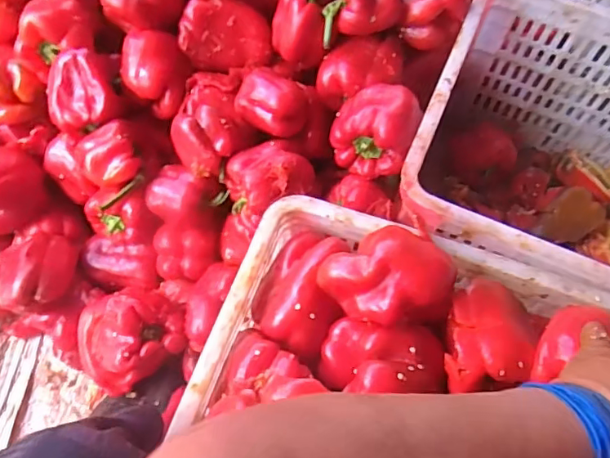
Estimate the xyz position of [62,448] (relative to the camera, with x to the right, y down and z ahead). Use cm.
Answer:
(-13.7, 12.4, 29.9)

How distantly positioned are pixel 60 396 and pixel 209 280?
10.96 inches

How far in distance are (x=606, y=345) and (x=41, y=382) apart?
68.4 centimetres

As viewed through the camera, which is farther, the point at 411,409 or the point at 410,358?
the point at 410,358

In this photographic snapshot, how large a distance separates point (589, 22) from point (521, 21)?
82 millimetres

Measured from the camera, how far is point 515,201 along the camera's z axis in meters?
0.783

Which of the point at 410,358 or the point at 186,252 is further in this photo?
the point at 186,252

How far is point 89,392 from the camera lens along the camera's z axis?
28.51 inches

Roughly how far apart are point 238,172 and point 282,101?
97 mm

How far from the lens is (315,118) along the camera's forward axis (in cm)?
64.4

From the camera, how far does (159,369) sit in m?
0.692

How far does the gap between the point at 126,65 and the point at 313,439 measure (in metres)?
0.564

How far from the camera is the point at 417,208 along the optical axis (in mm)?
526

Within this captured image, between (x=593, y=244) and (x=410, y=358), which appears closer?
(x=410, y=358)

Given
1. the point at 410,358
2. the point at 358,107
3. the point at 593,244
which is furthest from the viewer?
the point at 593,244

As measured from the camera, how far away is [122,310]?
0.596 meters

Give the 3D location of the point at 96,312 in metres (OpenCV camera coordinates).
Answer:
(-0.248, 0.100, 0.629)

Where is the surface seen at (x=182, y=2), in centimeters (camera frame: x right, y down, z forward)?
(-15.2, -28.1, 65.4)

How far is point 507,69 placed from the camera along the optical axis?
2.475 ft

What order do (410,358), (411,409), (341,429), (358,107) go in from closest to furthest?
(341,429) → (411,409) → (410,358) → (358,107)

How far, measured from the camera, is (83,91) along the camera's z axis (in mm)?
631

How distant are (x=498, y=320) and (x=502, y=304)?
2.4cm

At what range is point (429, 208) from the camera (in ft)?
1.704
